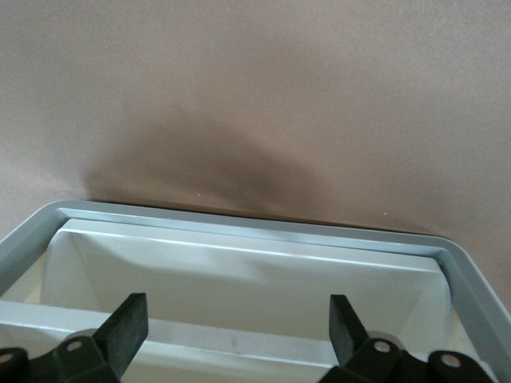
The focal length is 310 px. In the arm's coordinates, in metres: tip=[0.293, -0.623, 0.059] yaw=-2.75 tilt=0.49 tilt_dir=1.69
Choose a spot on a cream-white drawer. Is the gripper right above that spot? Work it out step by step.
Cream-white drawer: at (239, 228)
Spot straight below the gripper: (238, 311)
Error right in the picture ≈ -0.008 m
Error up in the picture ≈ 0.014 m
Picture right, in the arm's axes = (cos(yaw), sin(yaw)) = (cos(-2.75), sin(-2.75)) = (-0.924, -0.382)
Picture up, in the arm's axes = (-sin(yaw), cos(yaw)) = (0.382, -0.924)
Move = error right × picture right + error up × picture up = -0.008 × (-0.924, -0.382) + 0.014 × (0.382, -0.924) = (0.013, -0.010) m
Goal = tip + move = (0.293, -0.623) + (0.013, -0.010) = (0.306, -0.633) m
Distance to move = √(0.013² + (-0.010)²) = 0.016 m
Lined up (within 0.02 m)? 0.016 < 0.02, so yes
